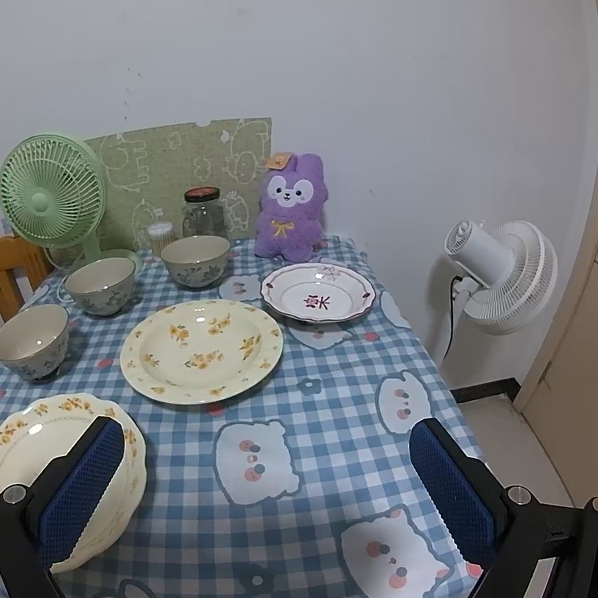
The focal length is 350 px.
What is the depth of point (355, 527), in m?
0.258
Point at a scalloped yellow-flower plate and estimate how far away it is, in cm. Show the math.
Pixel: (205, 351)
Opposite edges: (120, 363), (282, 339)
Span in the image = sqrt((282 - 120)**2 + (363 - 339)**2) = 164 px
Physical span ~ 20.4 cm
Depth = focal length * physical span / span in the image = 350 * 20.4 / 164 = 43.5 cm
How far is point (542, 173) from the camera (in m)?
0.693
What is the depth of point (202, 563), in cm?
23.4
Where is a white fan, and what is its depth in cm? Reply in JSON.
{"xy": [509, 262], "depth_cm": 62.5}
